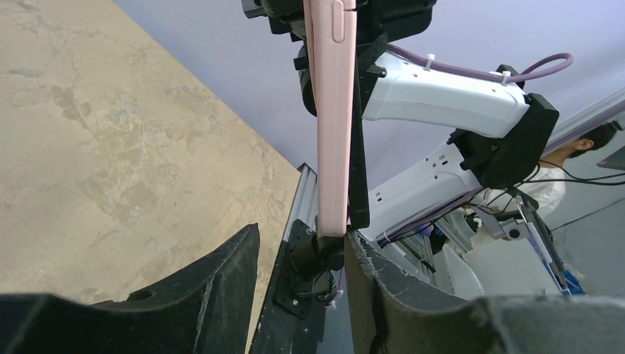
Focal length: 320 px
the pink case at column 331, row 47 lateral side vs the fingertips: right
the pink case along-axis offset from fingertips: 32 millimeters
